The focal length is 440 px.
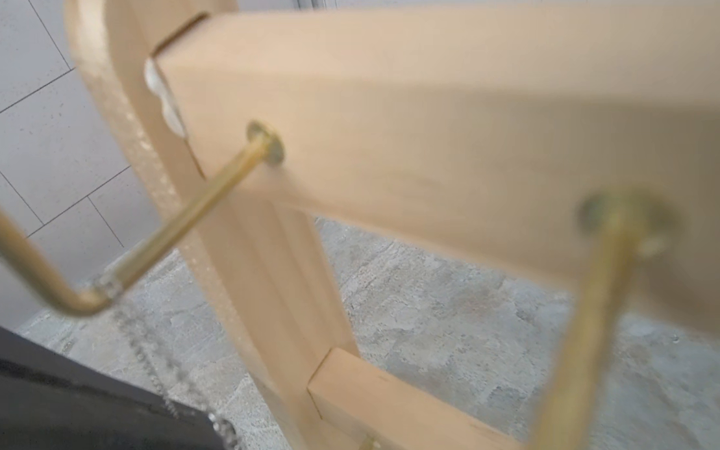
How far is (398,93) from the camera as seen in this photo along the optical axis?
4.6 centimetres

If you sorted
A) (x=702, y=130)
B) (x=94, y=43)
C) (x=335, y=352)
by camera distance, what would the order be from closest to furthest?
(x=702, y=130) → (x=94, y=43) → (x=335, y=352)

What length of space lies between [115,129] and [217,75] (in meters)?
0.02

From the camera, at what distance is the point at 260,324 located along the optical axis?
10.0 cm

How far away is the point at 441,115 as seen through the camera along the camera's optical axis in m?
0.04

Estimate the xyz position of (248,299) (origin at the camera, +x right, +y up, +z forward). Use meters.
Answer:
(-0.025, -0.016, 0.094)

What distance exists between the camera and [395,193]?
5.3cm

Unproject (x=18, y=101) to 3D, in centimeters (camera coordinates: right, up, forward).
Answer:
(-36.8, 12.5, 42.0)

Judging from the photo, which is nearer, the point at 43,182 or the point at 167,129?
the point at 167,129

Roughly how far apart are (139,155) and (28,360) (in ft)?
0.16

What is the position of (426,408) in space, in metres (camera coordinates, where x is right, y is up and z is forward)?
(0.016, -0.045, 0.116)

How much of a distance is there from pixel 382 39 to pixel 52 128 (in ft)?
1.77

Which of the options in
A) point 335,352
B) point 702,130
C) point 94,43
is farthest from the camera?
point 335,352

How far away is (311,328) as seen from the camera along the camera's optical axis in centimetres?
11.7

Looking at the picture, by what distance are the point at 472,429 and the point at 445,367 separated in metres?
0.23

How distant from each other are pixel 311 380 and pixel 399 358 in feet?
0.73

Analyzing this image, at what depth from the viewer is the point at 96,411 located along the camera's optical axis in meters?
0.07

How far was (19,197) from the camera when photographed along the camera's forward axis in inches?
17.52

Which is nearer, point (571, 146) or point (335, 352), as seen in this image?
point (571, 146)

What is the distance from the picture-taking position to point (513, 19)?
0.148 ft

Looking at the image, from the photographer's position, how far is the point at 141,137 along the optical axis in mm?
65

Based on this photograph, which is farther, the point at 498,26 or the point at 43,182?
the point at 43,182

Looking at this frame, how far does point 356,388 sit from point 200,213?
0.08m
